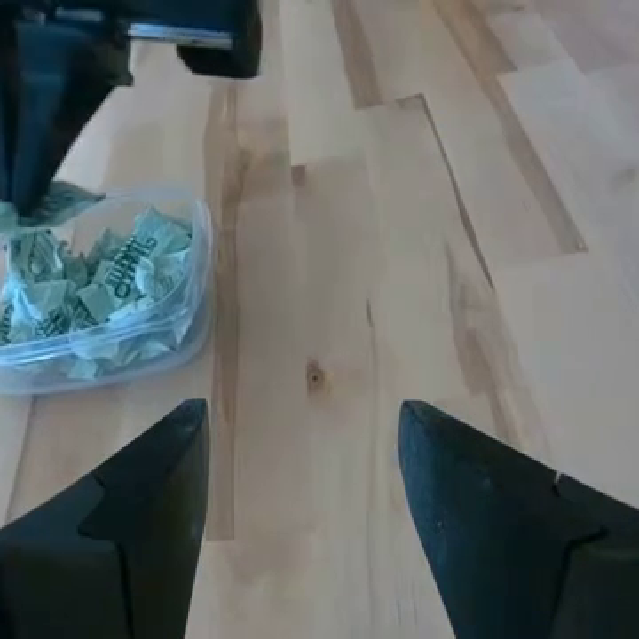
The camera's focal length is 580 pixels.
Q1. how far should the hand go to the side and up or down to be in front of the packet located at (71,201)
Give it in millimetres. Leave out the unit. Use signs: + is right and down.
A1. [-92, -20]

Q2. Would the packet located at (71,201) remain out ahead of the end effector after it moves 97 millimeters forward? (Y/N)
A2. Y

